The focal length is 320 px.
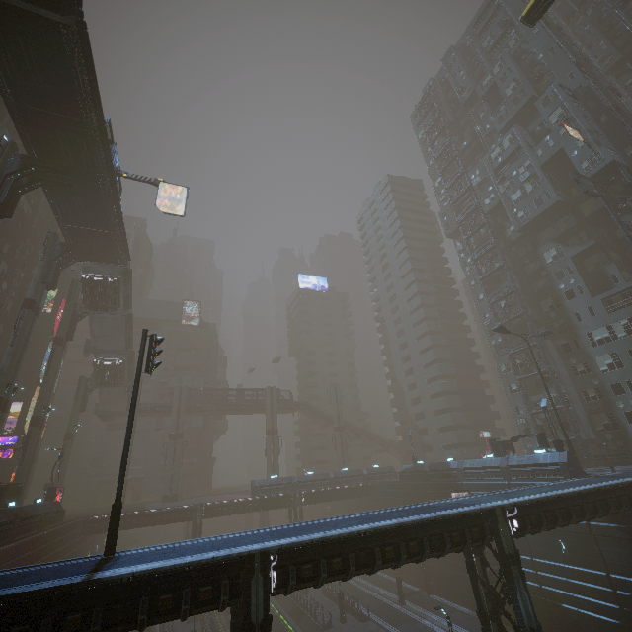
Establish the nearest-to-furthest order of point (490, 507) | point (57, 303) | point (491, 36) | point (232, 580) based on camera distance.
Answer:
point (232, 580)
point (490, 507)
point (57, 303)
point (491, 36)

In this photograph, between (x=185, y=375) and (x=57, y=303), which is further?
(x=185, y=375)

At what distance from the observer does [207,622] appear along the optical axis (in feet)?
116

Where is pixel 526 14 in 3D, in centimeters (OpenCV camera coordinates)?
(1803, -2581, 2703)

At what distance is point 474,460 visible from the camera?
35219 millimetres

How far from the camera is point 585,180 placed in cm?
3547

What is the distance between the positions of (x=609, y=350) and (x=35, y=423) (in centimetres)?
6284

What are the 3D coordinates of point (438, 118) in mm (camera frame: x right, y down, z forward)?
(24304, -38945, 62469)

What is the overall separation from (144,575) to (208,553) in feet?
7.02

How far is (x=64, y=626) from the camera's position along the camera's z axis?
9906 millimetres

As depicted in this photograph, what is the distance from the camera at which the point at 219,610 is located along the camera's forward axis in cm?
1166

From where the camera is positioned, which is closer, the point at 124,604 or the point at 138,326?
the point at 124,604

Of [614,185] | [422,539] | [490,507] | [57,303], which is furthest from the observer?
[57,303]

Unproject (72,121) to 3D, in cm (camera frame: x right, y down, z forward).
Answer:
(-1727, -1377, 2242)

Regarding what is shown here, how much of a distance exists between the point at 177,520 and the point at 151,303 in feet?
173

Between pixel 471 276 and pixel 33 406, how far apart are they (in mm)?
70307

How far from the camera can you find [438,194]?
63656 millimetres

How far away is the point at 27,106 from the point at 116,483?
6292 centimetres

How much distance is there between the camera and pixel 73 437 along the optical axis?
44500mm

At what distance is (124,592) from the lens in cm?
1060

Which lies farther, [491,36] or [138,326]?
[138,326]

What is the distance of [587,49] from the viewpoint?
6222 cm

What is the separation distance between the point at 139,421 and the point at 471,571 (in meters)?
67.2
